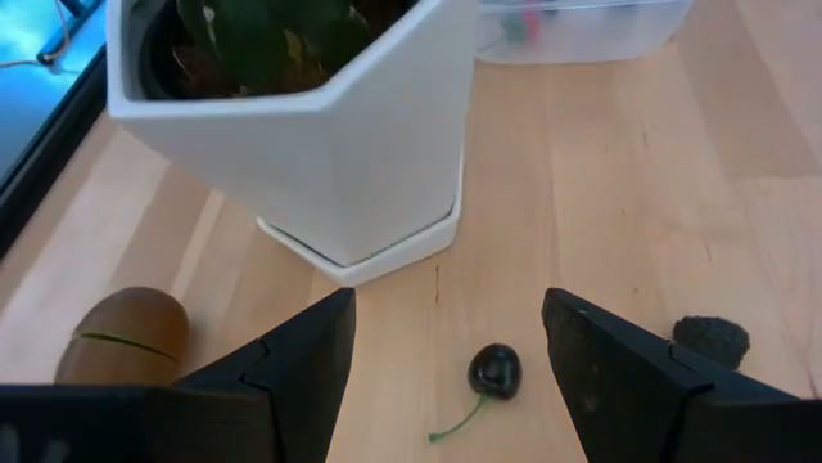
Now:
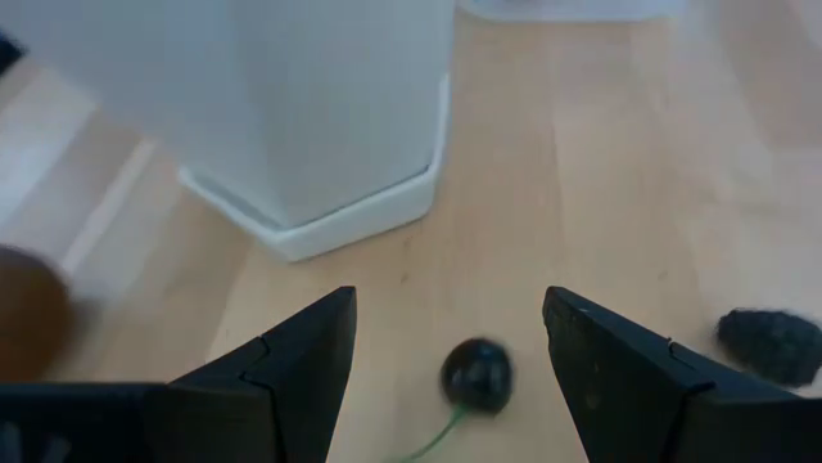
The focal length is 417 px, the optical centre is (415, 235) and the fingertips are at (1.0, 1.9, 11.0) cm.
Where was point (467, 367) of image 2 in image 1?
[486, 366]
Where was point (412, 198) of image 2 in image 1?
[439, 236]
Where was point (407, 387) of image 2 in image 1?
[444, 382]
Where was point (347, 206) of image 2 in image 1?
[390, 247]
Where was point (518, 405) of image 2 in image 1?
[525, 393]
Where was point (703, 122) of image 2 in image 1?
[674, 157]
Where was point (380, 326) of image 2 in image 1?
[421, 336]
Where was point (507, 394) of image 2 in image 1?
[517, 385]
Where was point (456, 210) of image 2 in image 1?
[474, 241]
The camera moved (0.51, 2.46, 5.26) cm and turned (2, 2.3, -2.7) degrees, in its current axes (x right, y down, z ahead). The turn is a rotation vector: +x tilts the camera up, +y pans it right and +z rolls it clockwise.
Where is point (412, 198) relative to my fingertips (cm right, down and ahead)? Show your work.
Same point in image 1: (439, 236)
Lens distortion: small
With the camera's turn undone = (439, 236) rotated by (-2, -2.3, 2.7) degrees = (422, 251)
Disparity in y = 251 - 198 = 53 px
Pixels from centre = 251 - 235 = 16 px
Depth = (focal length * move down - pixels from centre * move ahead) / disparity = (417 * 2.46 - 16 * 5.26) / 53 = (1025.82 - 84.16) / 53 = 941.66 / 53 = 17.8 cm
Right of the camera = (x - centre x) * depth / focal length = (412 - 415) * 17.8 / 417 = -0.1 cm
Down from the camera = (y - centre y) * depth / focal length = (198 - 235) * 17.8 / 417 = -1.6 cm
From the fingertips = (right, down, depth) - fingertips = (-0.1, -1.6, 17.8) - (1.0, 1.9, 11.0) = (-1.1, -3.5, 6.8) cm
Between the fingers? no
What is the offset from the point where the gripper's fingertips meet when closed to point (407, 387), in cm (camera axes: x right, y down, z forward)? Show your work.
Same point in image 1: (444, 382)
Lens distortion: small
With the camera's turn undone = (444, 382) rotated by (-2, -2.3, 2.7) degrees = (420, 399)
Disparity in x = 420 - 407 = 13 px
Pixels from centre = 420 - 415 = 5 px
Depth = (focal length * move right - pixels from centre * move ahead) / disparity = (417 * 0.51 - 5 * 5.26) / 13 = (212.67 - 26.3) / 13 = 186.37 / 13 = 14.3 cm
Right of the camera = (x - centre x) * depth / focal length = (407 - 415) * 14.3 / 417 = -0.3 cm
Down from the camera = (y - centre y) * depth / focal length = (387 - 235) * 14.3 / 417 = 5.2 cm
From the fingertips = (right, down, depth) - fingertips = (-0.3, 5.2, 14.3) - (1.0, 1.9, 11.0) = (-1.3, 3.3, 3.3) cm
Between the fingers? no
